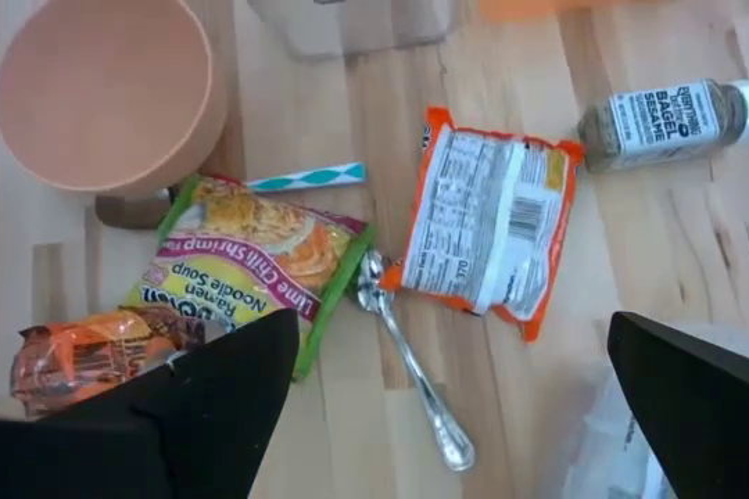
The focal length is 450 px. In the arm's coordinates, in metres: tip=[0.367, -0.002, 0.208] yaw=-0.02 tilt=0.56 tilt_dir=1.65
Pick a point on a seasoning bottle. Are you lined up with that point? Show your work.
Seasoning bottle: at (670, 124)
Spot straight below the gripper: (449, 339)
Error right in the image ≈ 0.146 m
Error up in the image ≈ 0.139 m
Image right, in the arm's axes = (cos(yaw), sin(yaw)) = (cos(-0.02), sin(-0.02)) = (1.000, -0.020)
Image up, in the arm's axes = (-sin(yaw), cos(yaw)) = (0.020, 1.000)
Move = error right * image right + error up * image up = 0.146 * (1.000, -0.020) + 0.139 * (0.020, 1.000) = (0.149, 0.136) m
Target = tip + move = (0.367, -0.002) + (0.149, 0.136) = (0.516, 0.134) m
Distance to move = sqrt(0.149^2 + 0.136^2) = 0.202 m
Lined up (within 0.02 m)? 0.202 >= 0.02, so no
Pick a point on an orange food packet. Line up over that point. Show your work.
Orange food packet: at (483, 221)
Spot straight below the gripper: (449, 339)
Error right in the image ≈ 0.023 m
Error up in the image ≈ 0.077 m
Image right, in the arm's axes = (cos(yaw), sin(yaw)) = (cos(-0.02), sin(-0.02)) = (1.000, -0.020)
Image up, in the arm's axes = (-sin(yaw), cos(yaw)) = (0.020, 1.000)
Move = error right * image right + error up * image up = 0.023 * (1.000, -0.020) + 0.077 * (0.020, 1.000) = (0.025, 0.077) m
Target = tip + move = (0.367, -0.002) + (0.025, 0.077) = (0.392, 0.075) m
Distance to move = sqrt(0.025^2 + 0.077^2) = 0.081 m
Lined up already (within 0.02 m)? 0.081 >= 0.02, so no
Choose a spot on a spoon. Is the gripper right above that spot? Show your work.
Spoon: at (414, 362)
Spot straight below the gripper: (449, 339)
Error right in the image ≈ -0.025 m
Error up in the image ≈ -0.015 m
Image right, in the arm's axes = (cos(yaw), sin(yaw)) = (cos(-0.02), sin(-0.02)) = (1.000, -0.020)
Image up, in the arm's axes = (-sin(yaw), cos(yaw)) = (0.020, 1.000)
Move = error right * image right + error up * image up = -0.025 * (1.000, -0.020) + (-0.015) * (0.020, 1.000) = (-0.025, -0.014) m
Target = tip + move = (0.367, -0.002) + (-0.025, -0.014) = (0.342, -0.016) m
Distance to move = sqrt((-0.025)^2 + (-0.014)^2) = 0.029 m
Lined up (within 0.02 m)? 0.029 >= 0.02, so no
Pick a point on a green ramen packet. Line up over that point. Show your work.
Green ramen packet: at (247, 270)
Spot straight below the gripper: (449, 339)
Error right in the image ≈ -0.131 m
Error up in the image ≈ 0.043 m
Image right, in the arm's axes = (cos(yaw), sin(yaw)) = (cos(-0.02), sin(-0.02)) = (1.000, -0.020)
Image up, in the arm's axes = (-sin(yaw), cos(yaw)) = (0.020, 1.000)
Move = error right * image right + error up * image up = -0.131 * (1.000, -0.020) + 0.043 * (0.020, 1.000) = (-0.130, 0.046) m
Target = tip + move = (0.367, -0.002) + (-0.130, 0.046) = (0.237, 0.044) m
Distance to move = sqrt((-0.130)^2 + 0.046^2) = 0.138 m
Lined up already (within 0.02 m)? 0.138 >= 0.02, so no
